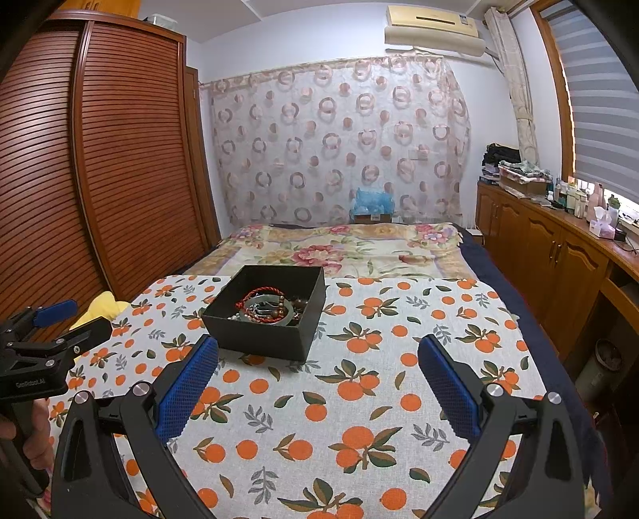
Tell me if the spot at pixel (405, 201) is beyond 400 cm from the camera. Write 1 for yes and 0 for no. 0
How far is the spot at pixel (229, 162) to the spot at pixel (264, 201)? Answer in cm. Close to 53.3 cm.
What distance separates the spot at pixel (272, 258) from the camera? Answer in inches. That's 49.0 in.
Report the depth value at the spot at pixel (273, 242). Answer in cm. 141.1 cm, roughly.
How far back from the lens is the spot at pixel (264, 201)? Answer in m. Its depth is about 2.208 m.
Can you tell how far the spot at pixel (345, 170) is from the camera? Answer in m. I'd say 1.982 m.
